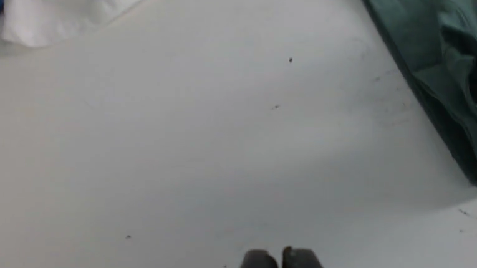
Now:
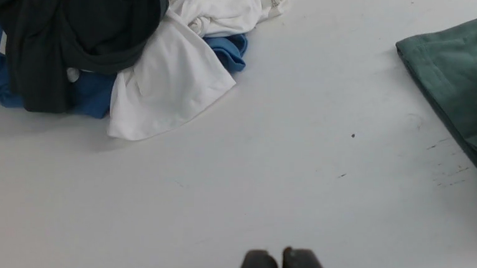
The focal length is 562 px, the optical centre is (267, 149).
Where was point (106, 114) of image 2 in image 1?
[0, 12]
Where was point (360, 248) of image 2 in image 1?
[291, 192]
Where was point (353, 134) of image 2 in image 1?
[291, 59]
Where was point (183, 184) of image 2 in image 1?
[92, 105]
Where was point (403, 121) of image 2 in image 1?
[346, 46]
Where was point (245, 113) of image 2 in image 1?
[168, 23]
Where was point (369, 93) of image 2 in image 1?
[311, 9]
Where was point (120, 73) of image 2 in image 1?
out of view
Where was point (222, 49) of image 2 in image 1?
out of view
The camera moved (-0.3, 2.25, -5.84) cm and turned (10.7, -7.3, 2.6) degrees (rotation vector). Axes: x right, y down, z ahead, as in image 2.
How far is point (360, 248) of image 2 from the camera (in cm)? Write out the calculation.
In image 1: (291, 192)
Lens distortion: small
With the camera's turn undone = (291, 192) rotated by (-10.7, 7.3, -2.6) degrees = (370, 299)
Disparity in y = 299 - 248 = 51 px
Pixels from centre = 299 - 149 = 150 px
Depth = (focal length × move down - pixels from centre × move ahead) / disparity = (562 × 2.25 - 150 × (-5.84)) / 51 = (1264.5 - (-876)) / 51 = 2140.5 / 51 = 42.0 cm
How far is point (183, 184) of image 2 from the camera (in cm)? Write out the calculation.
In image 1: (92, 105)
Lens distortion: small
With the camera's turn undone = (92, 105) rotated by (-10.7, 7.3, -2.6) degrees = (168, 216)
Disparity in y = 216 - 184 = 32 px
Pixels from centre = 216 - 149 = 67 px
Depth = (focal length × move down - pixels from centre × move ahead) / disparity = (562 × 2.25 - 67 × (-5.84)) / 32 = (1264.5 - (-391.28)) / 32 = 1655.78 / 32 = 51.7 cm
